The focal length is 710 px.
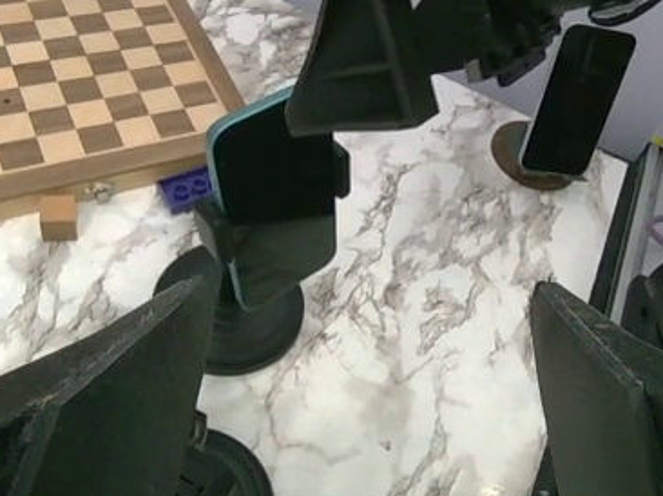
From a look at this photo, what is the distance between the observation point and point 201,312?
0.15 meters

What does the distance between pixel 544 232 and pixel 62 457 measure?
61.2 cm

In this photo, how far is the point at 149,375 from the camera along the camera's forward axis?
119 millimetres

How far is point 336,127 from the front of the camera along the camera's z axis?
0.970 feet

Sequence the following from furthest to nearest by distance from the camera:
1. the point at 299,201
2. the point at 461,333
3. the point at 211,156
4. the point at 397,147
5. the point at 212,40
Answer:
the point at 212,40 → the point at 397,147 → the point at 461,333 → the point at 299,201 → the point at 211,156

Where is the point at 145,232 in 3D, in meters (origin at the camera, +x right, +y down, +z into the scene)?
(-0.147, -0.013, 0.583)

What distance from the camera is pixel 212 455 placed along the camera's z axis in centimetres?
47.3

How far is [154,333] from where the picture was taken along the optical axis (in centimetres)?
12.2

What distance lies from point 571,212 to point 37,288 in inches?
18.66

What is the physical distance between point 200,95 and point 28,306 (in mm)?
239

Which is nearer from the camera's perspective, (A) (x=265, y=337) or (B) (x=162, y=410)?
(B) (x=162, y=410)

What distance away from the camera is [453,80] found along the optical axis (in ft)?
2.53

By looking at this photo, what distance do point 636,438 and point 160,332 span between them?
7.8 cm

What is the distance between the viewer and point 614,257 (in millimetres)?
650

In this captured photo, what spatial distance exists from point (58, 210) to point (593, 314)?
501mm

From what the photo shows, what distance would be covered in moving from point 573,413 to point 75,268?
1.629ft

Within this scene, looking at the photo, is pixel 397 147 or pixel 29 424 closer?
pixel 29 424

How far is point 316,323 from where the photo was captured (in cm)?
56.0

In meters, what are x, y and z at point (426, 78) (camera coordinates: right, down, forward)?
(0.036, -0.063, 0.260)

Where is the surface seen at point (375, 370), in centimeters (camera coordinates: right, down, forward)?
(3.4, 9.2, 54.3)

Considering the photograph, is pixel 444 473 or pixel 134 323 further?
pixel 444 473

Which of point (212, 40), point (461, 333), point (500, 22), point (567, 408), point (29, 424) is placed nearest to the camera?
point (29, 424)

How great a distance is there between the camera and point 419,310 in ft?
1.91
